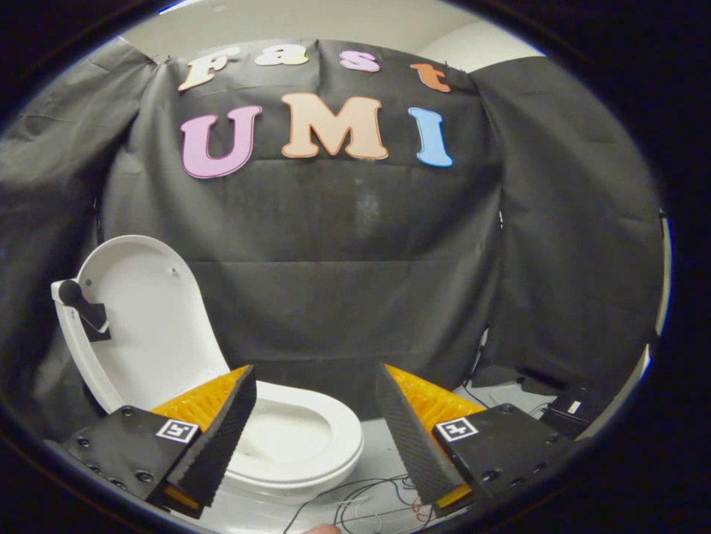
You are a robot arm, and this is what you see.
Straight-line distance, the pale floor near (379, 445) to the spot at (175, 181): 51 inches.
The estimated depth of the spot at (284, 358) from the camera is 30 inches.
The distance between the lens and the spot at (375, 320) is 32 inches.
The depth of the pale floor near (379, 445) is 25 inches.
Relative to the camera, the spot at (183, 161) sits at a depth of 24 inches.
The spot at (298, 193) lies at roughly 28 inches from the camera.
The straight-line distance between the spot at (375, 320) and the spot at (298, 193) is 21 inches.
